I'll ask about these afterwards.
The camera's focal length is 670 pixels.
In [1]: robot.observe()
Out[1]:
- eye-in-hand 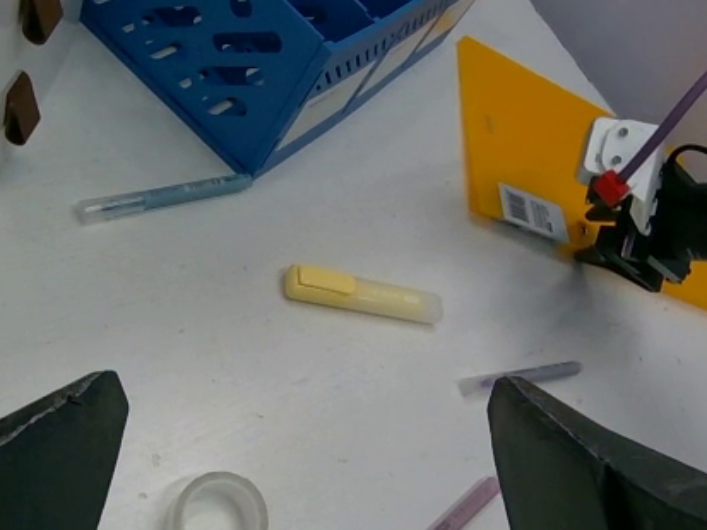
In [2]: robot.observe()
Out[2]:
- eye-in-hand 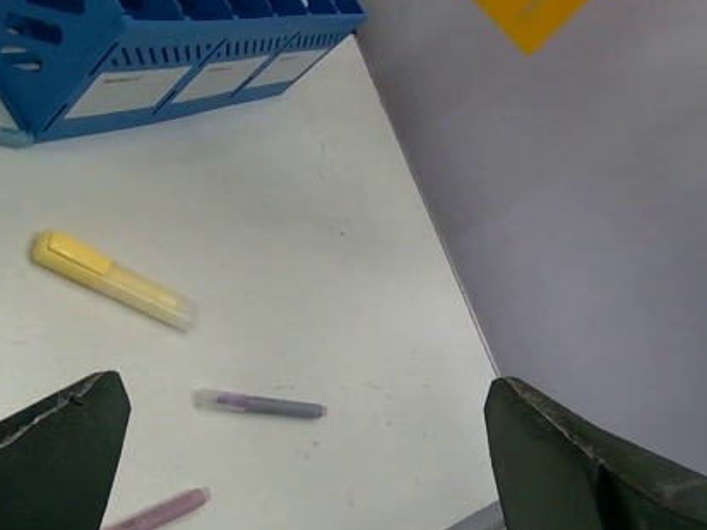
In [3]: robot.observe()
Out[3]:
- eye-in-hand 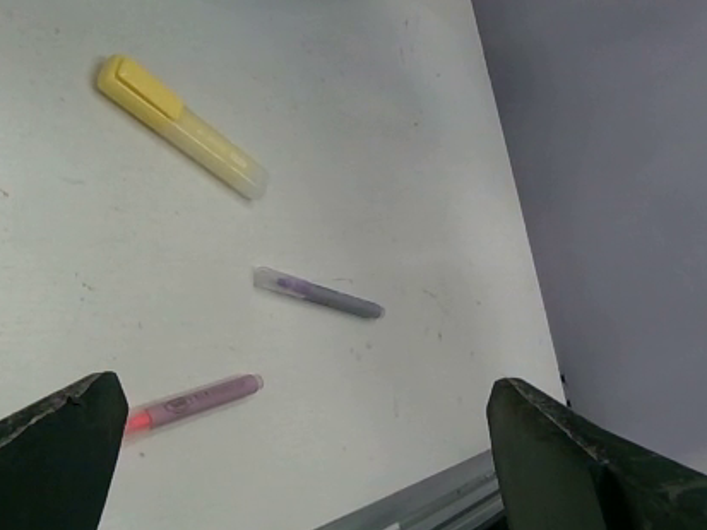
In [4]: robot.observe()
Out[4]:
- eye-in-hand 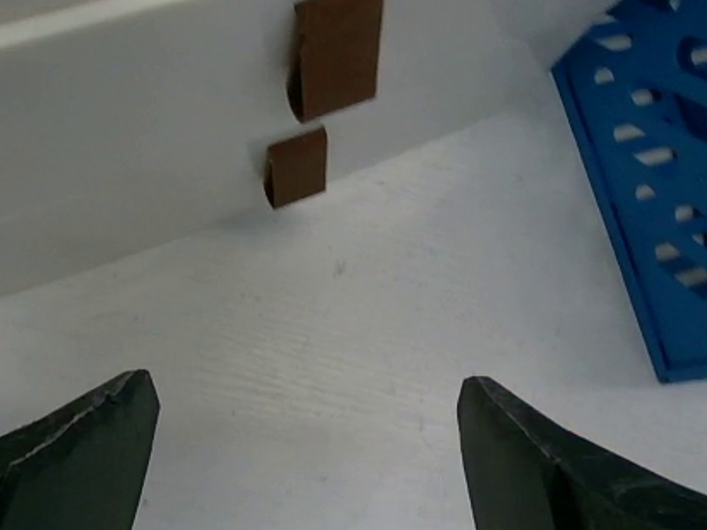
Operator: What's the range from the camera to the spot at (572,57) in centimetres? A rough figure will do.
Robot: 31 centimeters
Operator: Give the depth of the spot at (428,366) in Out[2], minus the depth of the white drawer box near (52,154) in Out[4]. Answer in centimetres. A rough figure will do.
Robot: 53 centimeters
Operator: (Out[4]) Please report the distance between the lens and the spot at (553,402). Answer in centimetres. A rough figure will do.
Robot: 28 centimeters
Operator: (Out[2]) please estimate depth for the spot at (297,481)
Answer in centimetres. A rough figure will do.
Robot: 49 centimeters
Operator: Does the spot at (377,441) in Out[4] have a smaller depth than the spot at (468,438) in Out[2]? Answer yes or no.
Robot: yes
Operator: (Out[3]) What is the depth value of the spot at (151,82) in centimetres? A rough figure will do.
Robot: 37 centimeters
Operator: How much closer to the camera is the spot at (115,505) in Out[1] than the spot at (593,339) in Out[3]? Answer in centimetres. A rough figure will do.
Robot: 47 centimeters
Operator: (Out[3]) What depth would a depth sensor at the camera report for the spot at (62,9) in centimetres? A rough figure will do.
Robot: 36 centimeters
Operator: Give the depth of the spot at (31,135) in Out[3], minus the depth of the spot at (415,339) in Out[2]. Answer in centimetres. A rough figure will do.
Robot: -37 centimeters
